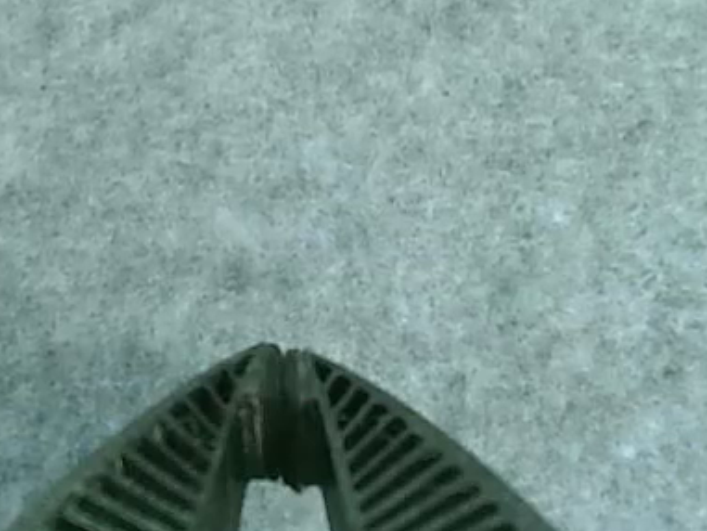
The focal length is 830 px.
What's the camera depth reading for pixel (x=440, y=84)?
19.3 cm.
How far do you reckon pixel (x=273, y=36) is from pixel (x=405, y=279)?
6.8 cm.
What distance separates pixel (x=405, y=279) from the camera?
18.0 cm.
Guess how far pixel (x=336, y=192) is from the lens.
18.5 cm.
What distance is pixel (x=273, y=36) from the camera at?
19.8 cm.
